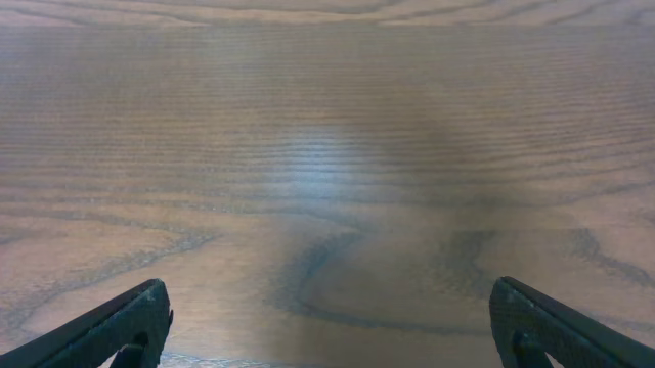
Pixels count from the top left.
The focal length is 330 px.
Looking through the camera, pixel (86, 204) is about 19.4 cm away.
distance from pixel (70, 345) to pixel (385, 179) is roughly 17.1 cm
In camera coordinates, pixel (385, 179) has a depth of 20.6 cm.
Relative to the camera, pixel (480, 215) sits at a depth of 19.6 cm.
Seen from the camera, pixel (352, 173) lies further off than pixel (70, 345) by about 14.7 cm.
